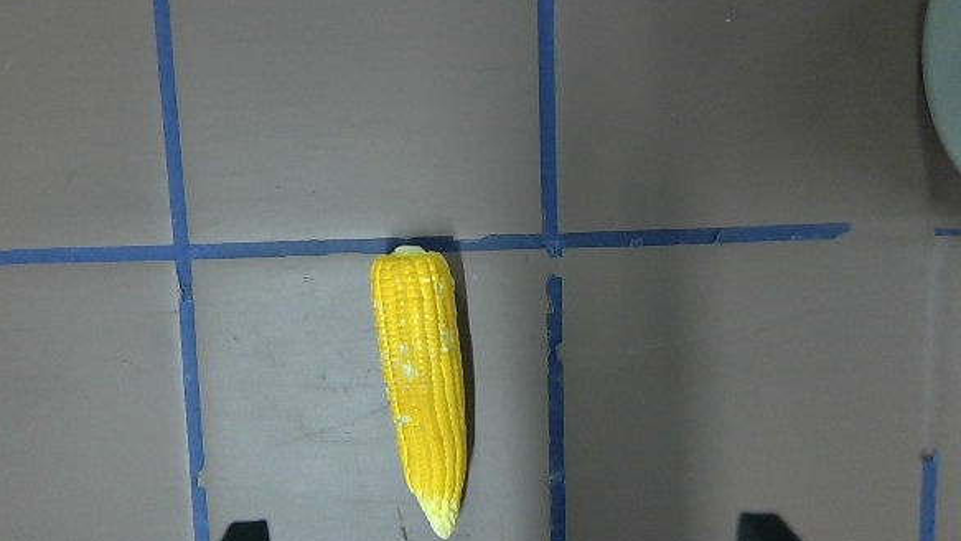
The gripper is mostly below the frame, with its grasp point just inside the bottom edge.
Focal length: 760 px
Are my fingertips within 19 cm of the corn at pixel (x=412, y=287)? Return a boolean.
False

